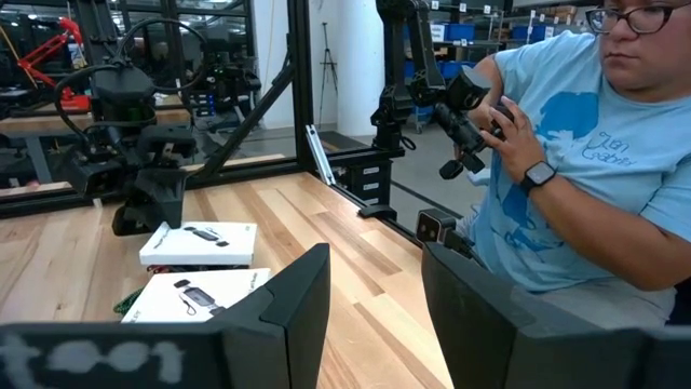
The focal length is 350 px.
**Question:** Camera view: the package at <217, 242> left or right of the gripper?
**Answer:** left

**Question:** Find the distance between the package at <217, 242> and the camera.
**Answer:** 39.1 centimeters

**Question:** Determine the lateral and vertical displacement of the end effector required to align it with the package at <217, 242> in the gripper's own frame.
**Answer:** 15.7 centimeters left; 12.5 centimeters down

